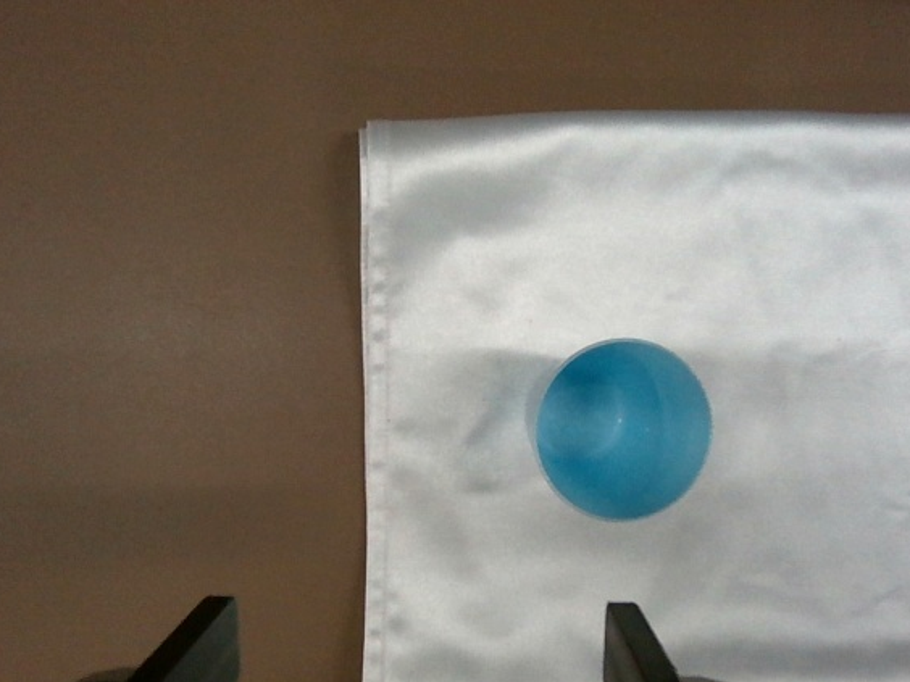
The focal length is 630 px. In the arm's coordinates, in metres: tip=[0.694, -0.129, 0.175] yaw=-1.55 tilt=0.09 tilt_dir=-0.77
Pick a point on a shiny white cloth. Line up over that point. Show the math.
Shiny white cloth: at (791, 250)
Spot straight below the gripper: (422, 502)
Offset right in the picture ~ 0.206 m
Offset up in the picture ~ 0.134 m
Picture right, in the arm's axes = (cos(yaw), sin(yaw)) = (cos(-1.55), sin(-1.55)) = (0.021, -1.000)
Picture up, in the arm's axes = (-sin(yaw), cos(yaw)) = (1.000, 0.021)
Move = offset right * picture right + offset up * picture up = 0.206 * (0.021, -1.000) + 0.134 * (1.000, 0.021) = (0.138, -0.203) m
Target = tip + move = (0.694, -0.129) + (0.138, -0.203) = (0.832, -0.332) m
Length of the move = sqrt(0.138**2 + (-0.203)**2) = 0.245 m
Lined up already (within 0.02 m)? 0.245 >= 0.02, so no
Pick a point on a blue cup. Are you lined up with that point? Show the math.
Blue cup: at (623, 420)
Spot straight below the gripper: (422, 502)
Offset right in the picture ~ 0.109 m
Offset up in the picture ~ 0.042 m
Picture right, in the arm's axes = (cos(yaw), sin(yaw)) = (cos(-1.55), sin(-1.55)) = (0.021, -1.000)
Picture up, in the arm's axes = (-sin(yaw), cos(yaw)) = (1.000, 0.021)
Move = offset right * picture right + offset up * picture up = 0.109 * (0.021, -1.000) + 0.042 * (1.000, 0.021) = (0.044, -0.108) m
Target = tip + move = (0.694, -0.129) + (0.044, -0.108) = (0.738, -0.237) m
Length of the move = sqrt(0.044**2 + (-0.108)**2) = 0.117 m
Lined up (within 0.02 m)? 0.117 >= 0.02, so no
